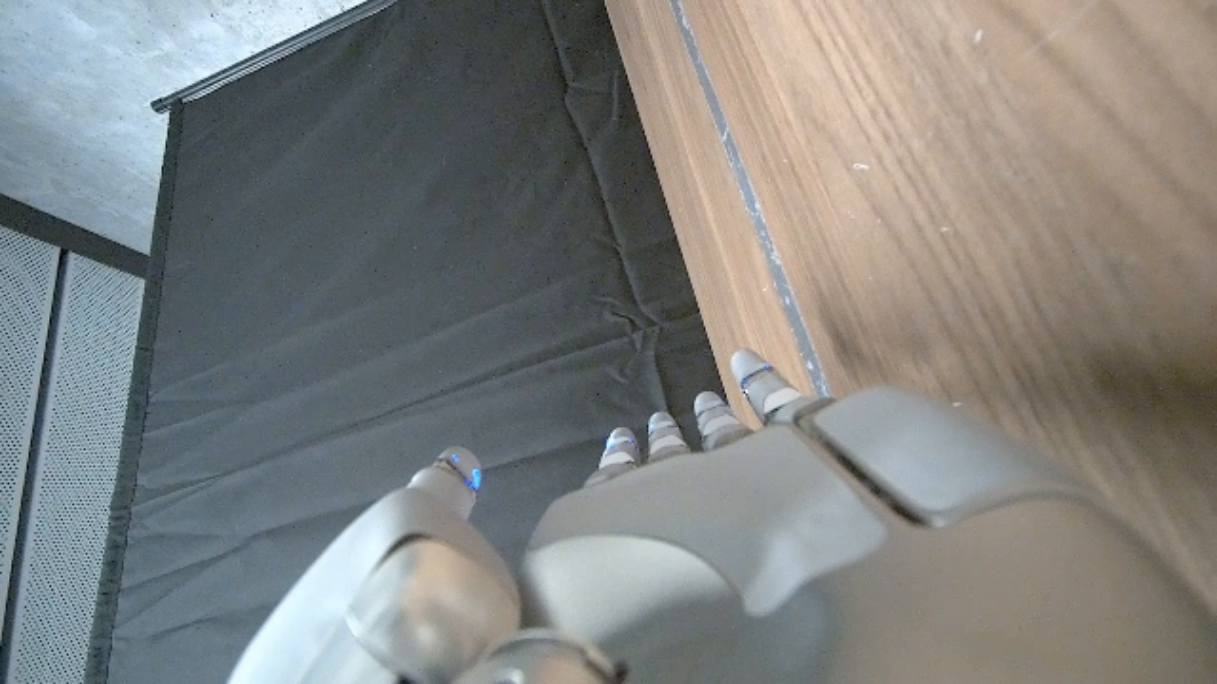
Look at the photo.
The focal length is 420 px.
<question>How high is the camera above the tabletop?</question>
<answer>0.099 meters</answer>
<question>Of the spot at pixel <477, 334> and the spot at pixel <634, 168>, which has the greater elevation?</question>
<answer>the spot at pixel <477, 334></answer>
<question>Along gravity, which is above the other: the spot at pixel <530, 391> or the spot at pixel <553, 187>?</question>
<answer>the spot at pixel <530, 391></answer>
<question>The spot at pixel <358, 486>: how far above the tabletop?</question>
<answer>0.474 meters</answer>
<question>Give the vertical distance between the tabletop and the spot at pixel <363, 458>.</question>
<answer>0.466 meters</answer>
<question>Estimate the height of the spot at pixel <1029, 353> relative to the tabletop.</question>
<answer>0.000 meters</answer>
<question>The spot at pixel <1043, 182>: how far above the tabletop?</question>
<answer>0.000 meters</answer>
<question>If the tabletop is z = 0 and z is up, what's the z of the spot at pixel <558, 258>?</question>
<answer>0.161 meters</answer>
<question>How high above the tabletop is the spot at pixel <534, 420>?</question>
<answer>0.232 meters</answer>
